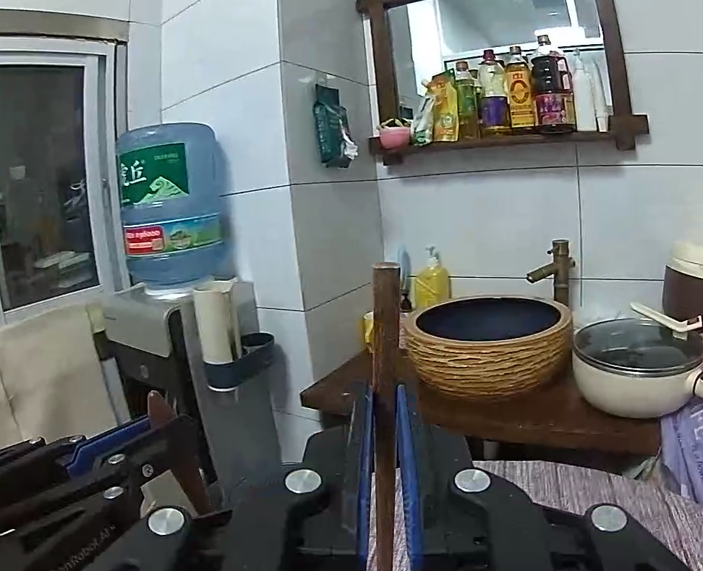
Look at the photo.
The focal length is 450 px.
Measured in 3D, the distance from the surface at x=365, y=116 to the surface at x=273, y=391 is 0.836 m.
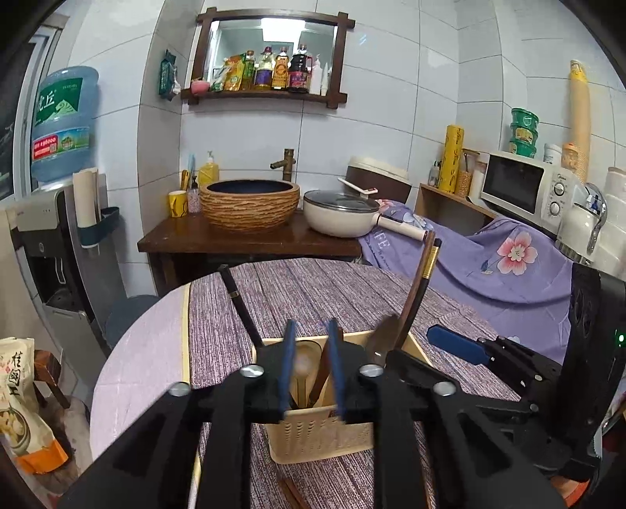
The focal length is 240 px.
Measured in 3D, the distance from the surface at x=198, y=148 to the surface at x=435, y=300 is 1.155 m.
